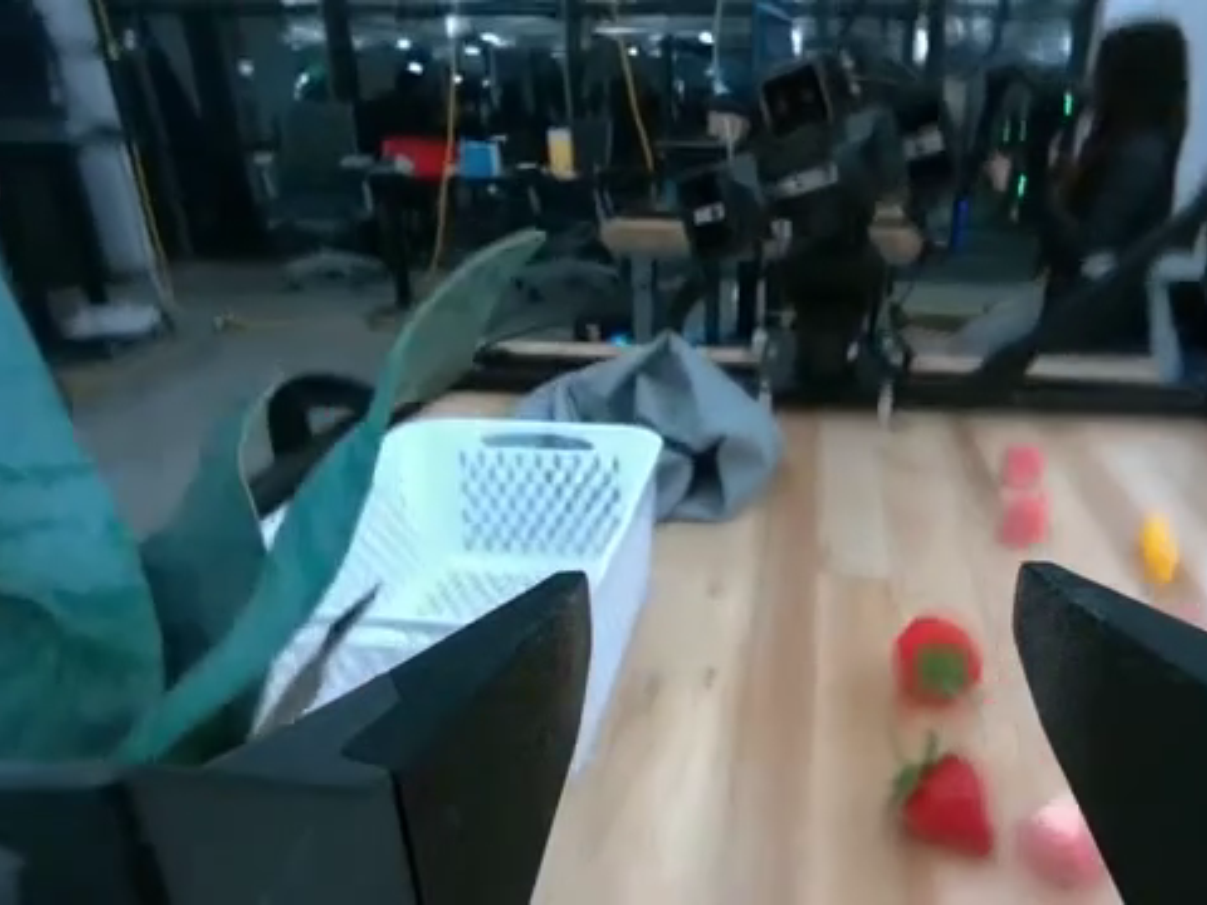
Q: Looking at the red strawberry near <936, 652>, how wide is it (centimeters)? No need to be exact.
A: 4
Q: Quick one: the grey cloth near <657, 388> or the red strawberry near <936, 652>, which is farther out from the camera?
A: grey cloth
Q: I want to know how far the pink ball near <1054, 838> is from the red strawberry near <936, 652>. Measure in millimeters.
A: 89
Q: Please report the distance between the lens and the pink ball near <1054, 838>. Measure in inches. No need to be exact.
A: 11
